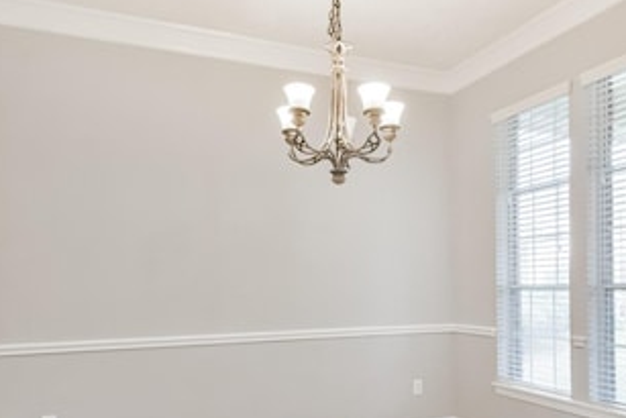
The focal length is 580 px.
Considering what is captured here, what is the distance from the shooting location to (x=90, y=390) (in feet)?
11.7

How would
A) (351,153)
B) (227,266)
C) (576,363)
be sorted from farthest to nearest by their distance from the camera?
1. (227,266)
2. (576,363)
3. (351,153)

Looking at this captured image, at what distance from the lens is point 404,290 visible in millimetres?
4521

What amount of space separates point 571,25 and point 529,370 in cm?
222

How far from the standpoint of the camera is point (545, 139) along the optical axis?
388 centimetres

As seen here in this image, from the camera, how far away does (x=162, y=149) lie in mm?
3955

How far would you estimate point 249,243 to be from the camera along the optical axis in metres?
4.09

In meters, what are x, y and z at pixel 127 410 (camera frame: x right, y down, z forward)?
(-1.18, 1.29, 3.63)

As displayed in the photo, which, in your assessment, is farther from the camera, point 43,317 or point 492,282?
point 492,282

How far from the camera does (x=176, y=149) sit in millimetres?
3990

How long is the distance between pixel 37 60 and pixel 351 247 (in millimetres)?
2342

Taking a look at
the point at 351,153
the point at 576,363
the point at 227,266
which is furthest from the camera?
the point at 227,266

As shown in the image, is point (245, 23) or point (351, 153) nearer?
point (351, 153)

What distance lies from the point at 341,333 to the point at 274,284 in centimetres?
64

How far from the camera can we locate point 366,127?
457cm

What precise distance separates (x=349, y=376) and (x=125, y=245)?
1842 mm

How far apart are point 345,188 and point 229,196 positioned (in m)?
0.90

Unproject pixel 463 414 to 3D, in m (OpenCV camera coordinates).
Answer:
(1.21, 1.65, 4.43)

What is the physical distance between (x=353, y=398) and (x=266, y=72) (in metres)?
2.44

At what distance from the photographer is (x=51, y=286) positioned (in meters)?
3.58

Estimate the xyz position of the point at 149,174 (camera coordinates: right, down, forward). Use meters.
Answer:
(-1.04, -0.20, 3.89)

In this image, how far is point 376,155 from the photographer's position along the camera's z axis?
4.58 meters

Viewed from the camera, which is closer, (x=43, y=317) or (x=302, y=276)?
(x=43, y=317)
